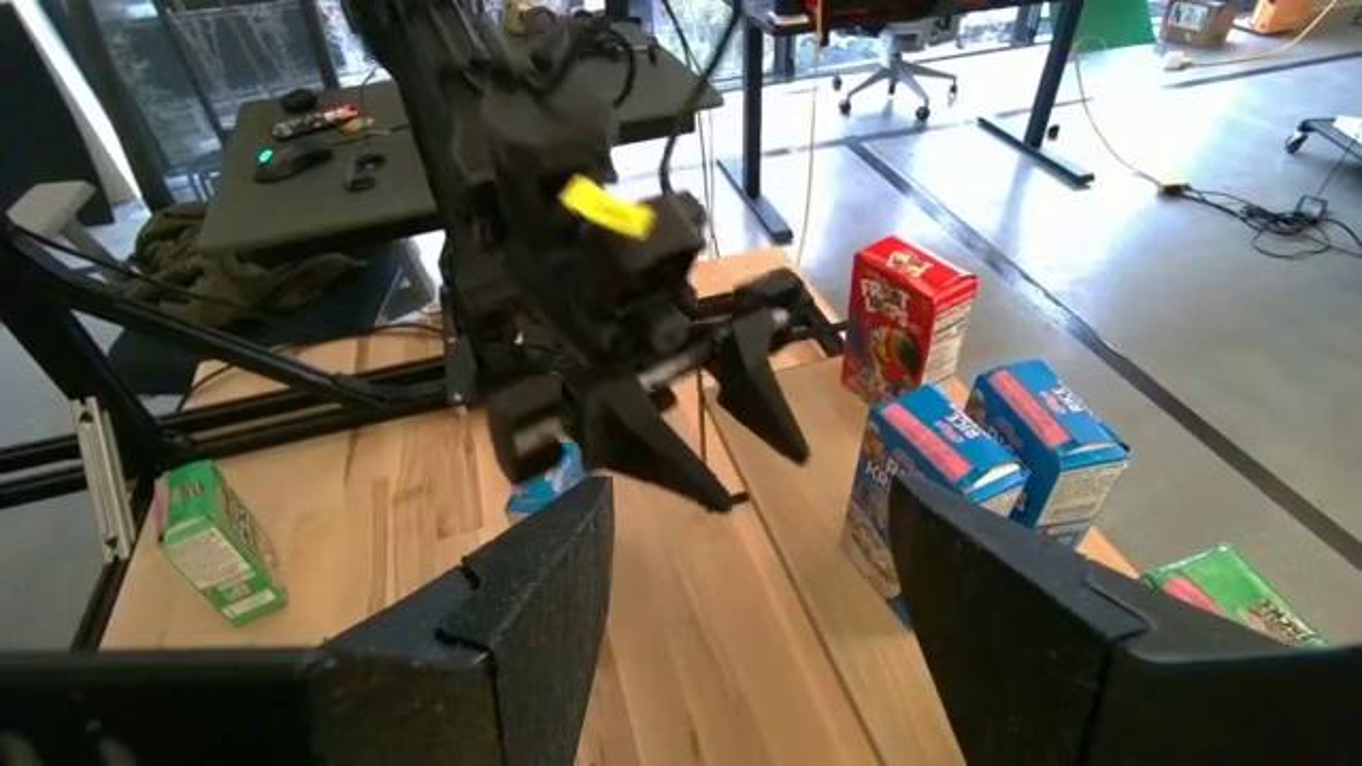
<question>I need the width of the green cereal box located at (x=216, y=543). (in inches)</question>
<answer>Maybe 2.6 in.</answer>
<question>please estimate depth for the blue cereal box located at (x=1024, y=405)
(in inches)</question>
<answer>13.8 in.</answer>
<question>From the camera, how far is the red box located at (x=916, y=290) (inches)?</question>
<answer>That's 17.6 in.</answer>
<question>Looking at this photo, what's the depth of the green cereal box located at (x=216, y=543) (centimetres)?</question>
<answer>About 51.4 cm from the camera.</answer>
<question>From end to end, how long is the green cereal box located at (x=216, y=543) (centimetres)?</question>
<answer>Best guess, 13.6 cm.</answer>
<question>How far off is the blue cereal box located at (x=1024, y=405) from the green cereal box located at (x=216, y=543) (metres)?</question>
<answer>They're about 0.564 m apart.</answer>
